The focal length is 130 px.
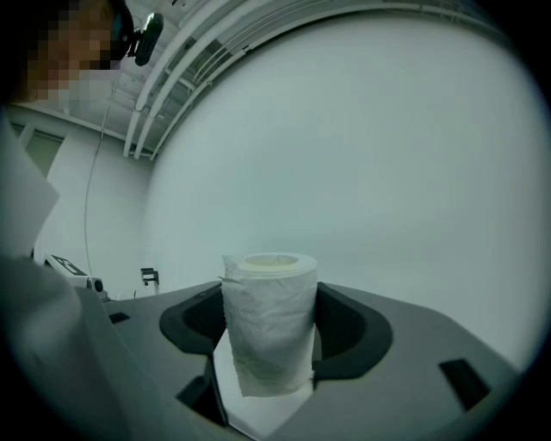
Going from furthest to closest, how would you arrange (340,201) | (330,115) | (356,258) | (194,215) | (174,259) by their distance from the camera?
1. (174,259)
2. (194,215)
3. (330,115)
4. (340,201)
5. (356,258)

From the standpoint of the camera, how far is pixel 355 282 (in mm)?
185

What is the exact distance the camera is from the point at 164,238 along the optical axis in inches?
26.13

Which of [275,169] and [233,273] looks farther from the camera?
[275,169]

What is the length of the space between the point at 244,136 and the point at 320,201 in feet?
1.12

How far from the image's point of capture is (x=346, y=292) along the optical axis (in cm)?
7.5

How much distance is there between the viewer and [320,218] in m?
0.23

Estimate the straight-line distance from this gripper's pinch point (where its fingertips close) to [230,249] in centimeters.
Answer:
26.1

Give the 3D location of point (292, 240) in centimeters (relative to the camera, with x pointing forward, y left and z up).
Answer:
(25.6, -3.7, -4.5)

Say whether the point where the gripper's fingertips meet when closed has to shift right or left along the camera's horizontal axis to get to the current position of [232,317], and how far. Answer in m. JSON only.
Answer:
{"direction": "left", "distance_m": 0.023}

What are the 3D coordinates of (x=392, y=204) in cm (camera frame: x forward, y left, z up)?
(17.3, -19.8, 2.3)

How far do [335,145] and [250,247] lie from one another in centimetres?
29.6

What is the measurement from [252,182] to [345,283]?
0.31 meters

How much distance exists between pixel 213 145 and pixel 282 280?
2.013 ft

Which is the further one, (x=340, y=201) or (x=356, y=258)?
(x=340, y=201)

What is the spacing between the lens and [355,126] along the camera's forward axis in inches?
8.55

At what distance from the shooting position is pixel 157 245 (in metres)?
0.75

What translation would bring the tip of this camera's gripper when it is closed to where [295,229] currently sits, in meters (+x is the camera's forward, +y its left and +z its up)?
(0.149, -0.051, 0.030)

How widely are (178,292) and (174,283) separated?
2.280ft

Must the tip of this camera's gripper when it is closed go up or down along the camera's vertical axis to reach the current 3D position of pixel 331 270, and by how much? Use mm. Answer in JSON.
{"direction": "down", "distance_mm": 39}

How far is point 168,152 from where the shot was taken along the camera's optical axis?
3.477ft

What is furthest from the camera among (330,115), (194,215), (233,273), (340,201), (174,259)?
(174,259)

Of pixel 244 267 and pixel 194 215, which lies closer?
pixel 244 267

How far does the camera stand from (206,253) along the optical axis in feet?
1.30

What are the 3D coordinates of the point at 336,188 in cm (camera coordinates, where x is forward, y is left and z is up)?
(22.7, -11.7, 5.6)

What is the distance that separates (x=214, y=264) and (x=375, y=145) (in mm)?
504

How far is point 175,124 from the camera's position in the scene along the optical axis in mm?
1114
